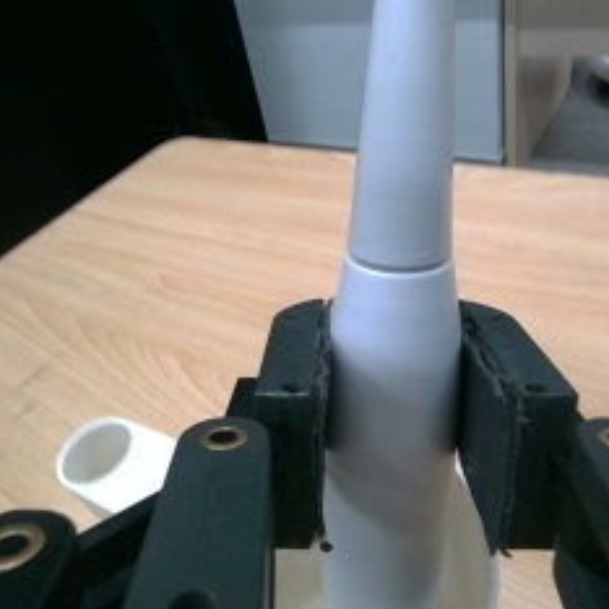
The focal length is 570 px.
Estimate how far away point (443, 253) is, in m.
0.087
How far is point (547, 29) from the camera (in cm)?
115.2
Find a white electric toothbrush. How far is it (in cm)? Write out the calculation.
Location: (396, 313)
Endpoints: (334, 310), (456, 314)
Apparent size = √((456 - 334)² + (314 - 310)²) = 122 px
True size ≈ 1.9 cm
Distance = focal length × true size / apparent size = 570 × 1.9 / 122 = 8.9 cm
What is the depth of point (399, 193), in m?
0.083
